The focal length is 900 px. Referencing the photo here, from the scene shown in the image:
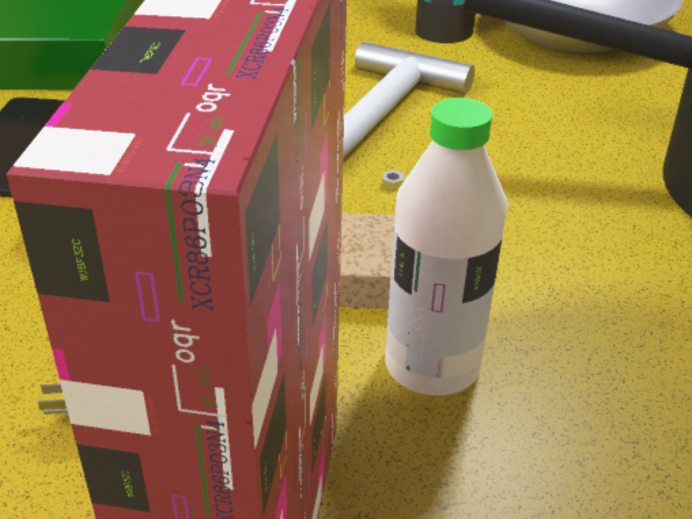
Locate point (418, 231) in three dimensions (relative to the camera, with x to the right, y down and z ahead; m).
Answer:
(0.038, -0.015, 0.476)

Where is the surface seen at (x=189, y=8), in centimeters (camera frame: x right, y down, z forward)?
(-5.1, -8.1, 29.0)

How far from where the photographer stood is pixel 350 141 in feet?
2.429

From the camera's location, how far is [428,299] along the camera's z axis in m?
0.498

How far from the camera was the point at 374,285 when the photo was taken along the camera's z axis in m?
0.591

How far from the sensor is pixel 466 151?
1.502 feet

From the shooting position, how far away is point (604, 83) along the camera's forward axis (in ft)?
2.828

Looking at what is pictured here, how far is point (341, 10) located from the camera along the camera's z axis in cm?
35.0

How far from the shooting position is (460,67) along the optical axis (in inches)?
32.65

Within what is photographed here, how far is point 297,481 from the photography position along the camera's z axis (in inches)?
14.46

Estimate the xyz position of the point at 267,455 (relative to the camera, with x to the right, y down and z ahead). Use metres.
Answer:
(-0.025, 0.063, 0.286)

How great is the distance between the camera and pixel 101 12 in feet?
2.814
